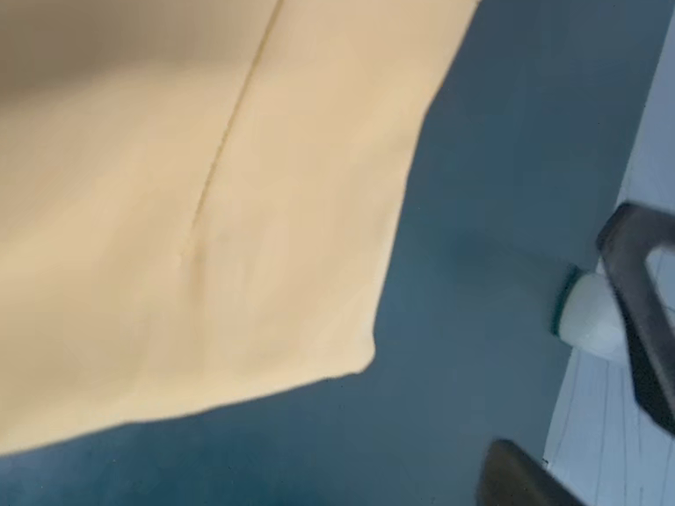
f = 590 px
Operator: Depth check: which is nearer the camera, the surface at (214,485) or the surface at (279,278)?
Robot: the surface at (279,278)
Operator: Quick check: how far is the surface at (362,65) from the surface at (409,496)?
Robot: around 12.4 inches
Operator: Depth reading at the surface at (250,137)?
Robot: around 5.4 inches
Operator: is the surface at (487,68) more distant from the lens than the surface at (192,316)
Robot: yes
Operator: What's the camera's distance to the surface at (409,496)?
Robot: around 16.3 inches
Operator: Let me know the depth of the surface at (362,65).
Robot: around 6.2 inches
